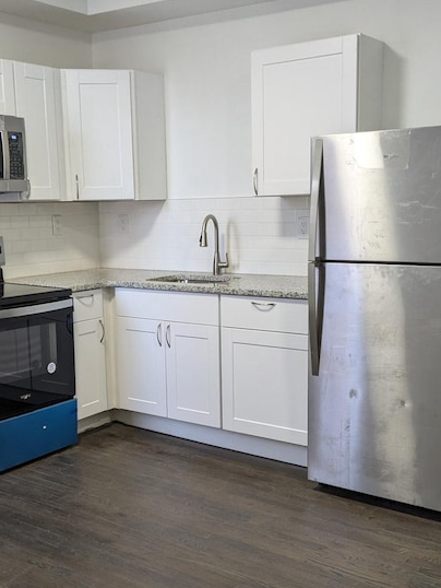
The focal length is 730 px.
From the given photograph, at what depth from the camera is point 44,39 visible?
15.3 feet

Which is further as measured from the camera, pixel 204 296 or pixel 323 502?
pixel 204 296

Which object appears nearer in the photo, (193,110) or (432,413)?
(432,413)

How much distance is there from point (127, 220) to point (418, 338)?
2491mm

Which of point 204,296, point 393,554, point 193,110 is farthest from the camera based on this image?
point 193,110

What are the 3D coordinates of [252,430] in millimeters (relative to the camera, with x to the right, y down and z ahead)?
(170, 722, 3857)

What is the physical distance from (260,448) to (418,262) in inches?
56.8

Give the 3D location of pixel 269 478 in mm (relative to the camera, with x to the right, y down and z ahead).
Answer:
(243, 924, 3644)

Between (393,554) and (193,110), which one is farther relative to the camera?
(193,110)

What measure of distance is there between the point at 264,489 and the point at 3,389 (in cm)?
141

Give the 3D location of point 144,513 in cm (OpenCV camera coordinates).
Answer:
(-34, 98, 321)

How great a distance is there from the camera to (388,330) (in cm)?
315

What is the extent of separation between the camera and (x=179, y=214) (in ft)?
15.6

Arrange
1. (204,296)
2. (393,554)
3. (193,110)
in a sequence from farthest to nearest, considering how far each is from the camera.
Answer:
(193,110)
(204,296)
(393,554)

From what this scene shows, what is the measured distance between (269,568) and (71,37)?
3666mm

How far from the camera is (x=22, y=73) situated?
4.11 meters

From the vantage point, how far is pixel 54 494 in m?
3.42

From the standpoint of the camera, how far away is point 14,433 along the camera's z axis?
12.1 feet

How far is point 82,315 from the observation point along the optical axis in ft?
13.7

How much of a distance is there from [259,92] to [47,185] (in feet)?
4.41

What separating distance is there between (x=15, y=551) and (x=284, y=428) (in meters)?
1.50

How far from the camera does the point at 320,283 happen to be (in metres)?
3.29

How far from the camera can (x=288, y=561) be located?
279cm
